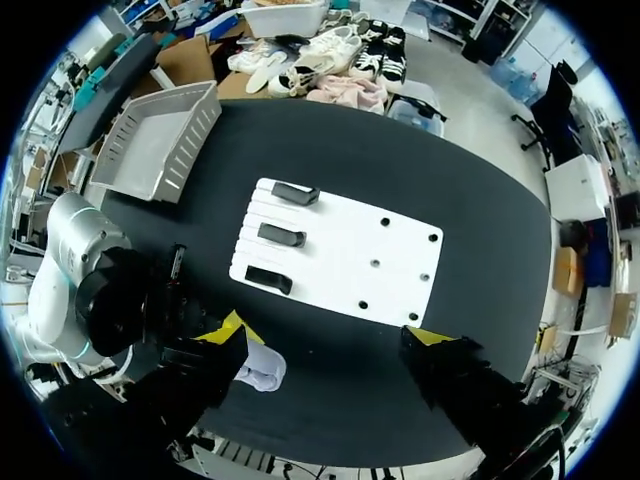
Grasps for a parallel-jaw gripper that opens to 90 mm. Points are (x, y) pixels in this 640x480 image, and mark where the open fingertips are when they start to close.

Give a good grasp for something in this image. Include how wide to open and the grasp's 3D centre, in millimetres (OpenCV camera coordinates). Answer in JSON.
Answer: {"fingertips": [[268, 293], [276, 263]], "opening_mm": 43, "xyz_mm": [-72, 38, 284]}

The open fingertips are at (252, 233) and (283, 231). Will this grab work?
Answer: No

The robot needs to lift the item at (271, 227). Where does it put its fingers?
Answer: [[280, 251], [288, 223]]

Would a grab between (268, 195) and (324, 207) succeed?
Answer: Yes

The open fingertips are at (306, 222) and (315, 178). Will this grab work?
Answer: Yes

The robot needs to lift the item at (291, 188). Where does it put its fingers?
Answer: [[292, 211], [301, 183]]

